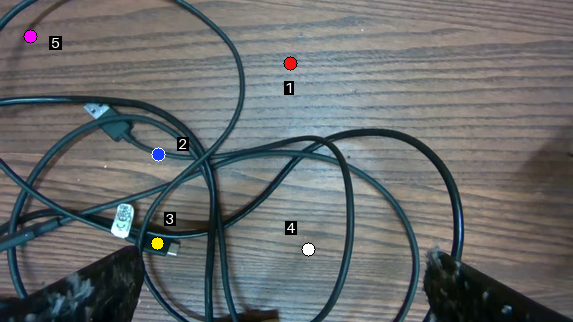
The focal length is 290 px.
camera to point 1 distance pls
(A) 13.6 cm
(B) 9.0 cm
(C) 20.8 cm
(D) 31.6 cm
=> (C) 20.8 cm
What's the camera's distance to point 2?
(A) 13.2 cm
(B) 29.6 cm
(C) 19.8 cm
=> (C) 19.8 cm
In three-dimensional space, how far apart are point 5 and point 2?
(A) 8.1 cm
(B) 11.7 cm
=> (B) 11.7 cm
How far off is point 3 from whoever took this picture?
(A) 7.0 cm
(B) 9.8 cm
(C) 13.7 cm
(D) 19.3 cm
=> (D) 19.3 cm
